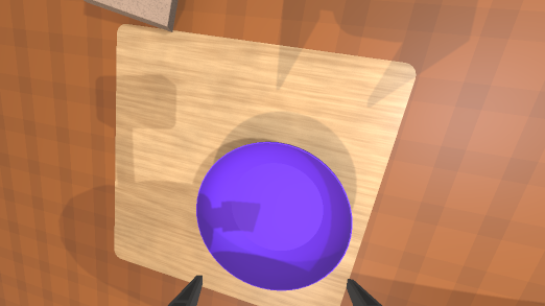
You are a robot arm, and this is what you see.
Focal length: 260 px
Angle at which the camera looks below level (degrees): 76
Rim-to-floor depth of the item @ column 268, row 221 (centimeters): 3.6
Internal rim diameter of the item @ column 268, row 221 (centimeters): 15.5
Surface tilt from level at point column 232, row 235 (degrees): 37
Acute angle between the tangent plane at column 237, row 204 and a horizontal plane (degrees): 0
